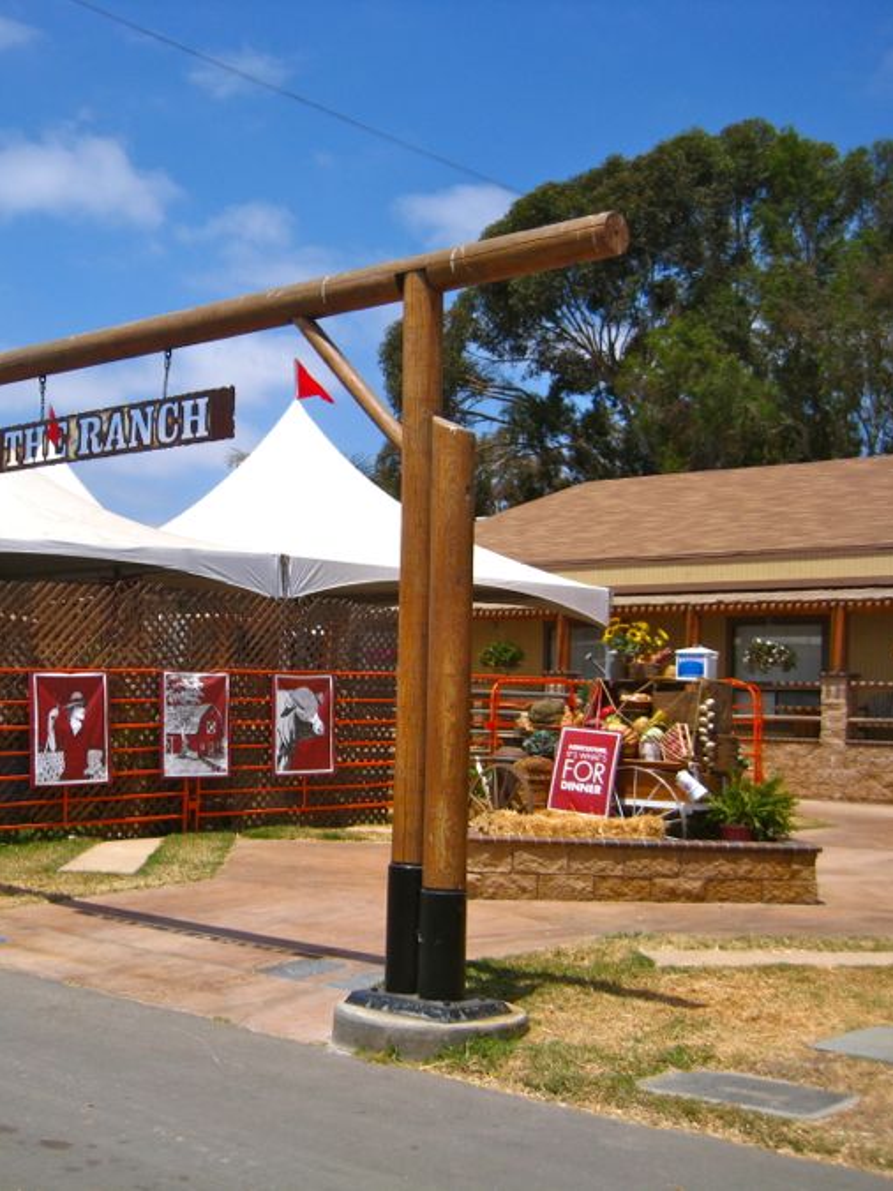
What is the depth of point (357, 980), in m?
8.598
